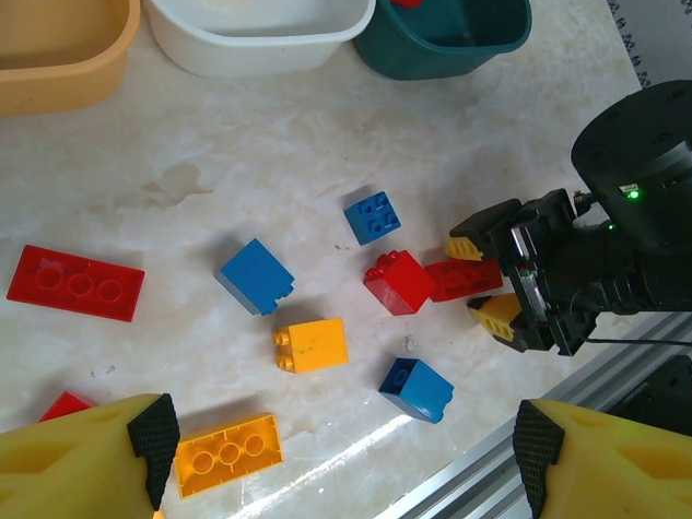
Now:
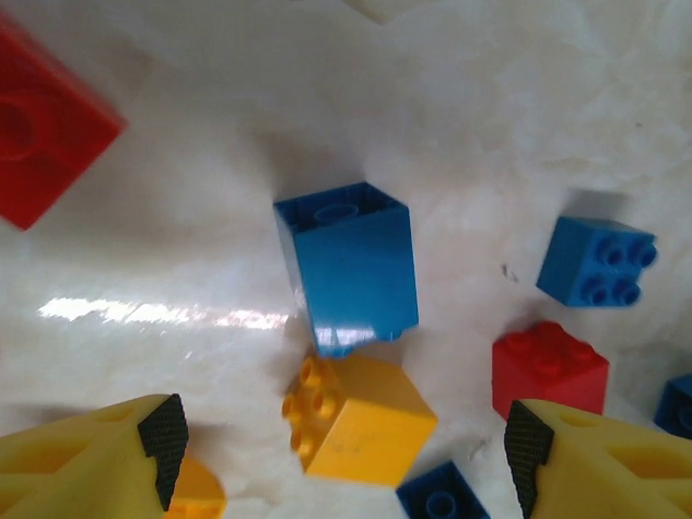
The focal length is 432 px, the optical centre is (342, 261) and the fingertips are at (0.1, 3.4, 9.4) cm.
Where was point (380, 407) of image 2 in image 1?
[307, 323]
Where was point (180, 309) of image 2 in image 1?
[205, 344]
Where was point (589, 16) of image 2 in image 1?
[289, 140]
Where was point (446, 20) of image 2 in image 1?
[235, 176]
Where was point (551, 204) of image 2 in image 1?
[335, 208]
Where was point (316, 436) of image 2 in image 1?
[290, 355]
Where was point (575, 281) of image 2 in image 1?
[364, 228]
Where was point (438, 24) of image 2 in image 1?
[233, 179]
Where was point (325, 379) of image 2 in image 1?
[279, 331]
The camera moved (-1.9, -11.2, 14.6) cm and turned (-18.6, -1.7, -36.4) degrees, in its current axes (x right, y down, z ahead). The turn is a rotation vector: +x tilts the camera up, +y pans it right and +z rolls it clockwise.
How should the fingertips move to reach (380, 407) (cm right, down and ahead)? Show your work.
Same point in image 1: (307, 323)
Lens distortion: small
Corrected for the turn = (307, 323) rotated by (18.6, 1.7, 36.4) degrees = (332, 161)
Shift in y = 161 - 407 = -246 px
Pixels from centre = 161 - 261 = -100 px
Depth = (focal length * move down - pixels from centre * move ahead) / shift = (432 * (-11.2) - (-100) * 14.6) / (-246) = (-4838.4 - (-1460)) / (-246) = -3378.4 / (-246) = 13.7 cm
Right of the camera = (x - centre x) * depth / focal length = (380 - 342) * 13.7 / 432 = 1.2 cm
Down from the camera = (y - centre y) * depth / focal length = (407 - 261) * 13.7 / 432 = 4.6 cm
From the fingertips = (right, down, depth) - fingertips = (1.2, 4.6, 13.7) - (0.1, 3.4, 9.4) = (1.1, 1.2, 4.3) cm
Would the fingertips close on that exact spot? no
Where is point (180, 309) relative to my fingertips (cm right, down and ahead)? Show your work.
Same point in image 1: (205, 344)
Lens distortion: small
Corrected for the turn = (205, 344) rotated by (18.6, 1.7, 36.4) degrees = (236, 116)
Shift in y = 116 - 309 = -193 px
Pixels from centre = 116 - 261 = -145 px
Depth = (focal length * move down - pixels from centre * move ahead) / shift = (432 * (-11.2) - (-145) * 14.6) / (-193) = (-4838.4 - (-2117)) / (-193) = -2721.4 / (-193) = 14.1 cm
Right of the camera = (x - centre x) * depth / focal length = (180 - 342) * 14.1 / 432 = -5.3 cm
Down from the camera = (y - centre y) * depth / focal length = (309 - 261) * 14.1 / 432 = 1.6 cm
From the fingertips = (right, down, depth) - fingertips = (-5.3, 1.6, 14.1) - (0.1, 3.4, 9.4) = (-5.4, -1.8, 4.7) cm
Would the fingertips close on that exact spot? no
